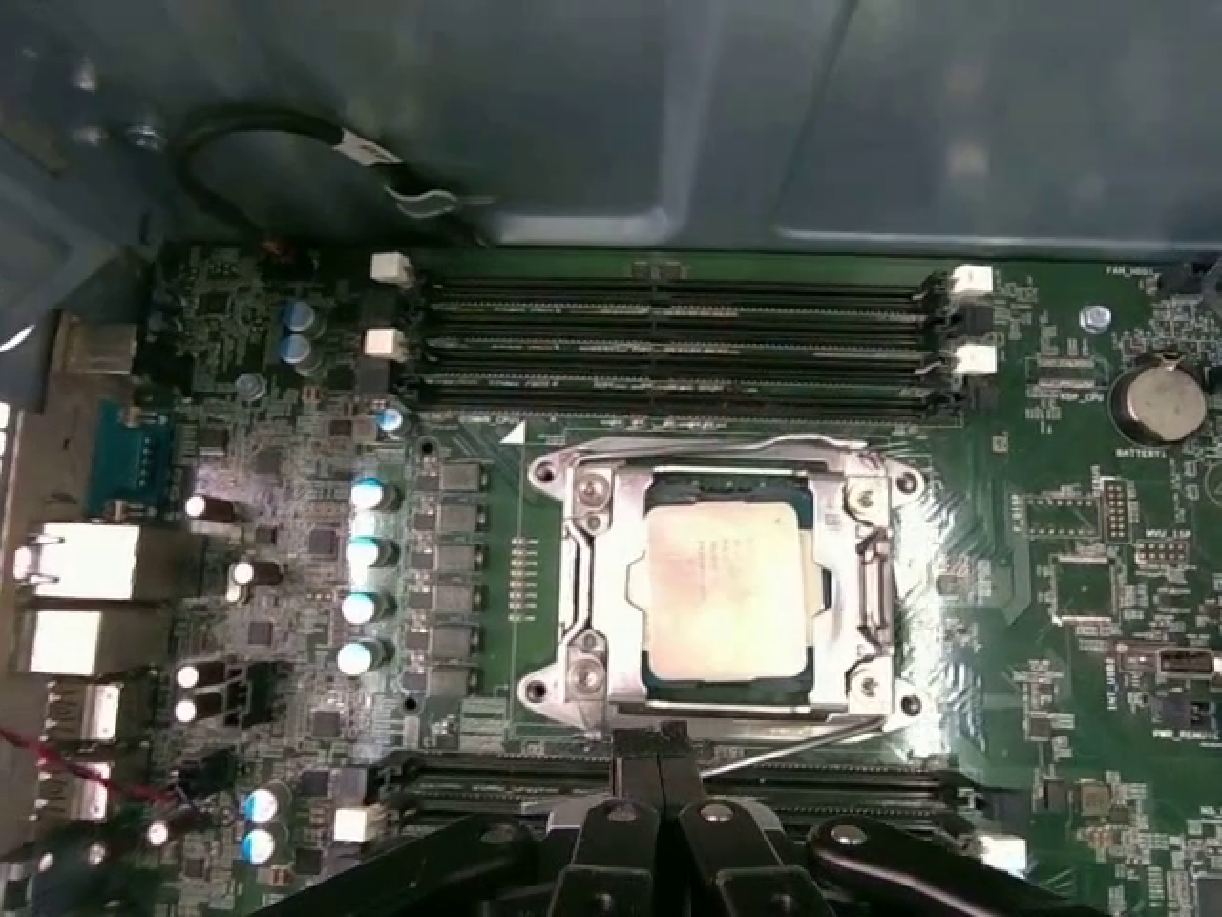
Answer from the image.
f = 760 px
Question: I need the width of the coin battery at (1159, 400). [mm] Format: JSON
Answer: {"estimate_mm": 24}

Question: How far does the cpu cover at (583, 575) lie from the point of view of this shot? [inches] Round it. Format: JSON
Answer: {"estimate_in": 7}

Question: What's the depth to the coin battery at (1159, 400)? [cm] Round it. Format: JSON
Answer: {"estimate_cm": 19}

